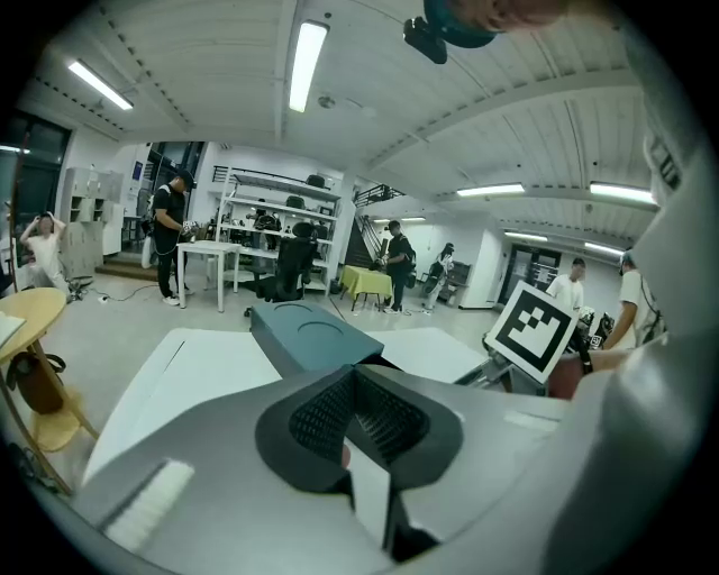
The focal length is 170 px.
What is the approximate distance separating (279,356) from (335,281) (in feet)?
10.235

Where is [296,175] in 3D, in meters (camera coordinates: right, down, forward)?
(-2.515, -4.691, 6.299)

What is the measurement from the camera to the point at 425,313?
10.851 ft

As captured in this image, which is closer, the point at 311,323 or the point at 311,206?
the point at 311,323

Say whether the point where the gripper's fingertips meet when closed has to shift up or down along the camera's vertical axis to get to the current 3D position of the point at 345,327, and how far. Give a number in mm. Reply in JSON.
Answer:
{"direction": "down", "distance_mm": 31}

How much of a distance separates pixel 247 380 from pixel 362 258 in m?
6.029

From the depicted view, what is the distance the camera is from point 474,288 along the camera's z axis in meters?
4.243

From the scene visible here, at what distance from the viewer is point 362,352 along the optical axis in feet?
0.850

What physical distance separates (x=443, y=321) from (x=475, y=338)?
69.4cm

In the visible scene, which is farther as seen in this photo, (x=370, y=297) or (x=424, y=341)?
(x=370, y=297)

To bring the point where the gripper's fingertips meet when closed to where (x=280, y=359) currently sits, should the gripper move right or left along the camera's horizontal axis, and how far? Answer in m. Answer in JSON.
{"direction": "left", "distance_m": 0.127}

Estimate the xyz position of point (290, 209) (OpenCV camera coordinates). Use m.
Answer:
(-1.009, -1.188, 2.431)

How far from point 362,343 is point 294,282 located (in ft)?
4.854

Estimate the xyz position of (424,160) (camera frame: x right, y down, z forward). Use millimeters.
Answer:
(1245, -2256, 2514)

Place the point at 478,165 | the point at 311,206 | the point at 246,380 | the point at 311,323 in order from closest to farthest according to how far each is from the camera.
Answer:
1. the point at 246,380
2. the point at 311,323
3. the point at 478,165
4. the point at 311,206

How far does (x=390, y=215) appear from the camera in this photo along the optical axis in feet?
17.886

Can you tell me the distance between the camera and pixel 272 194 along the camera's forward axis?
19.655 feet

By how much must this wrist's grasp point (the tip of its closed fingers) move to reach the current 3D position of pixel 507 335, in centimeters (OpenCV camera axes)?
(12.3, -1.0, 0.4)

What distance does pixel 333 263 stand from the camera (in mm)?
3271

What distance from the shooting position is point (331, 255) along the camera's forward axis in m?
3.206

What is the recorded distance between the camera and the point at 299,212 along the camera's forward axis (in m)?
2.538

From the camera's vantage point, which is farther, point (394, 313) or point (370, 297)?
point (370, 297)

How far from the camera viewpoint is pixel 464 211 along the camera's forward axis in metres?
4.256

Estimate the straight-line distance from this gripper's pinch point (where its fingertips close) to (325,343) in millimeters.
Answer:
170

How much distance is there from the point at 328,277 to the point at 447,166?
3059mm

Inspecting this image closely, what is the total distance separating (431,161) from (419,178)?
2.611ft

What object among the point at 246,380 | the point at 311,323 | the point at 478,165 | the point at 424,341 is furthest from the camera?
the point at 478,165
